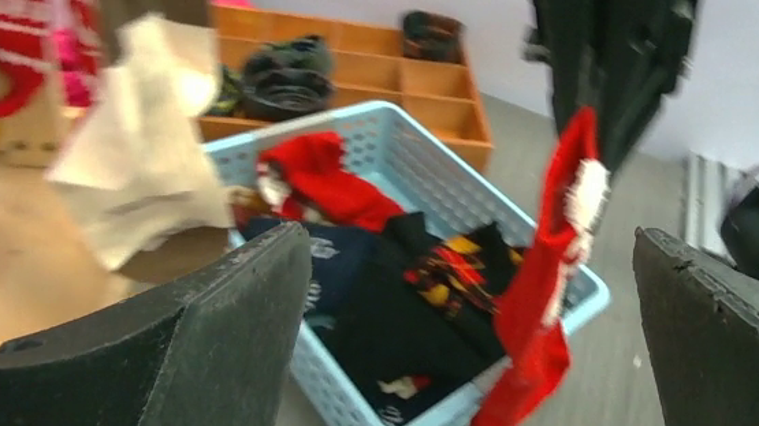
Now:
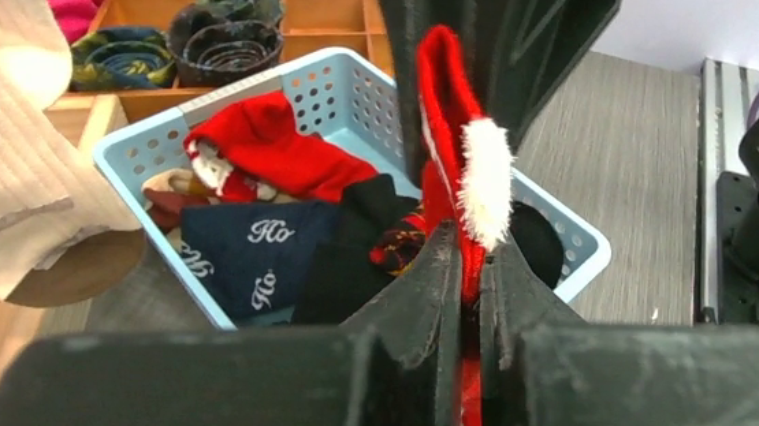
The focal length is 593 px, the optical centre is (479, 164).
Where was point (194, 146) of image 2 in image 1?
[265, 167]
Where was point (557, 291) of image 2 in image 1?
[563, 322]
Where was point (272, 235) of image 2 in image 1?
[320, 252]
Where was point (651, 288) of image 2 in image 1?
[635, 339]
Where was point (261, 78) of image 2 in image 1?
[320, 118]
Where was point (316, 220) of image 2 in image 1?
[358, 243]
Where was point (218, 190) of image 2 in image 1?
[276, 207]
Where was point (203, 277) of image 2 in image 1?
hidden
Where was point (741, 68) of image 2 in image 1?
[720, 165]
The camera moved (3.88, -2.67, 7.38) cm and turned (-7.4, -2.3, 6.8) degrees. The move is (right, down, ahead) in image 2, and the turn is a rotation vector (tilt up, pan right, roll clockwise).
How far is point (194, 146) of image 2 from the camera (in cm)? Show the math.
In image 1: (265, 167)
Lens distortion: small
Without the rotation = (265, 167) rotated by (7.4, 2.3, -6.8) degrees = (288, 115)
Disparity in x = 288 - 194 = 94 px
Pixels from centre = 288 - 479 = -191 px
Depth = (focal length * move right - pixels from centre * move ahead) / disparity = (593 * 3.88 - (-191) * 7.38) / 94 = (2300.84 - (-1409.58)) / 94 = 3710.42 / 94 = 39.5 cm
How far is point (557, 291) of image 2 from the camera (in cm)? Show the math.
In image 1: (563, 322)
Lens distortion: small
Without the rotation = (563, 322) rotated by (7.4, 2.3, -6.8) degrees = (598, 231)
Disparity in y = 231 - 291 = -60 px
Pixels from centre = 231 - 164 = 67 px
Depth = (focal length * move down - pixels from centre * move ahead) / disparity = (593 * (-2.67) - 67 * 7.38) / (-60) = (-1583.31 - 494.46) / (-60) = -2077.77 / (-60) = 34.6 cm
